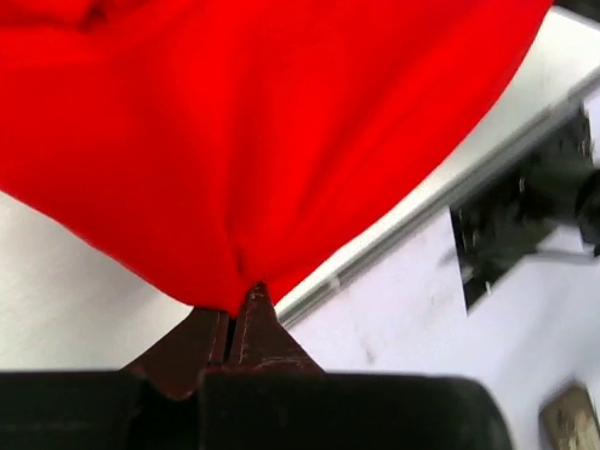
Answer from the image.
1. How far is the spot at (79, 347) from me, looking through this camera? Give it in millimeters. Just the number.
273
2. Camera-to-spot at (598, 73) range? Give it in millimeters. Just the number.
516
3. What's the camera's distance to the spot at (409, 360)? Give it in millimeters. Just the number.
447
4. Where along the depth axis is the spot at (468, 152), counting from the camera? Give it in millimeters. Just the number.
433
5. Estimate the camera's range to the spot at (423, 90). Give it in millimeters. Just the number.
237
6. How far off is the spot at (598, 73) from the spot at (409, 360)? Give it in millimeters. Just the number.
353
